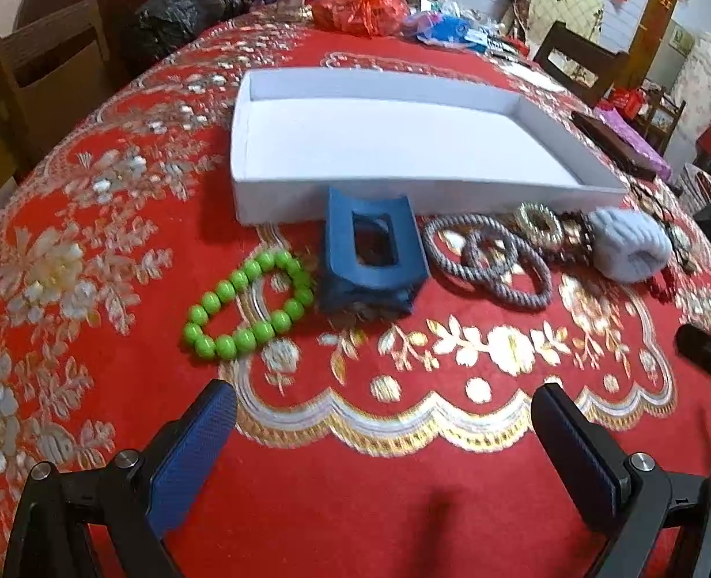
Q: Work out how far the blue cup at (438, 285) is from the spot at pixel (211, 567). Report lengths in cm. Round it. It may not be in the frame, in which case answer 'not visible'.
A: not visible
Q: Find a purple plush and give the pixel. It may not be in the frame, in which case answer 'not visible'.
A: not visible
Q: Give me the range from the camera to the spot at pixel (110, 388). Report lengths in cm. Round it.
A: About 13 cm
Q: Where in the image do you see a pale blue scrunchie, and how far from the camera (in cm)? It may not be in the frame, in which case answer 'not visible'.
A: (627, 250), 19 cm
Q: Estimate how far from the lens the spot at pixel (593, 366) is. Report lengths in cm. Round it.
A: About 17 cm
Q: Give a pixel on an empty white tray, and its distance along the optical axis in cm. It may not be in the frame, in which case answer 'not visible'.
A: (388, 143), 28 cm
